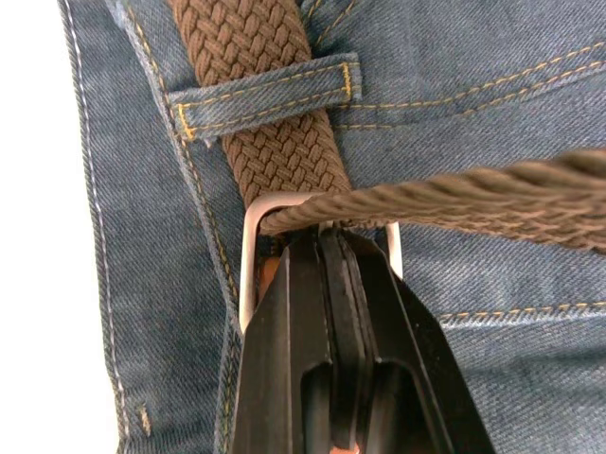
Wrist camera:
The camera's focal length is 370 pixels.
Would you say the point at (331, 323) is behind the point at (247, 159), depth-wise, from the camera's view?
no

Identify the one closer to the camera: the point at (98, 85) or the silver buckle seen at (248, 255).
the silver buckle seen at (248, 255)

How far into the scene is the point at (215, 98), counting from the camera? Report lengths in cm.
10.2 cm

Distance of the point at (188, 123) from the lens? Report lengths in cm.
10.4 cm

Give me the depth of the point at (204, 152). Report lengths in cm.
10.7 cm

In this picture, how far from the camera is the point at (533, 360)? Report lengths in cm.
10.2 cm

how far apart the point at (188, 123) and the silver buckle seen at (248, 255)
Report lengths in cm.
4.2 cm

